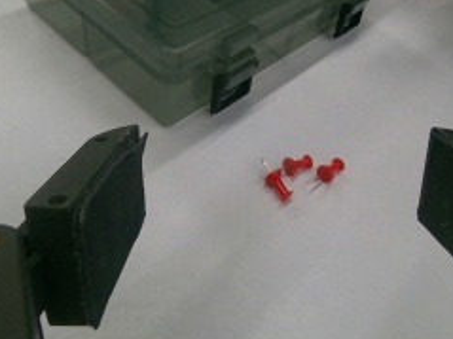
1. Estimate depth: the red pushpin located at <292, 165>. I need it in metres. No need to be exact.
Maybe 0.20 m.
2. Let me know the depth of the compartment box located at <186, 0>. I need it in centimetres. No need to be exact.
20 cm or so.
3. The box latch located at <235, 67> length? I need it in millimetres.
About 43 mm.
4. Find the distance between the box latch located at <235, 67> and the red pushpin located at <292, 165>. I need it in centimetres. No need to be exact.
Around 5 cm, point to point.
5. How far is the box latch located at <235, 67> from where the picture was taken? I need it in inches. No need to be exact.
Its depth is about 8 in.
